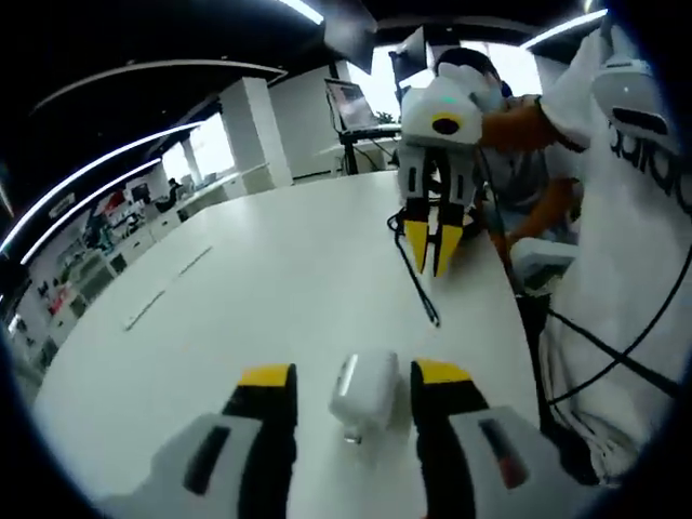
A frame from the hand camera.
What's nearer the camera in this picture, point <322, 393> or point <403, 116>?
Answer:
point <322, 393>
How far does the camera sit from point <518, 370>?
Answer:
120 mm
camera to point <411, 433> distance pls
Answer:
111 mm
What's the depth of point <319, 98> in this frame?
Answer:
4141 mm
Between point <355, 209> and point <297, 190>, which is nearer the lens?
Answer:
point <355, 209>
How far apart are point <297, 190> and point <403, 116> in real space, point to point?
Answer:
602 mm
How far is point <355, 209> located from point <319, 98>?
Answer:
5104 mm
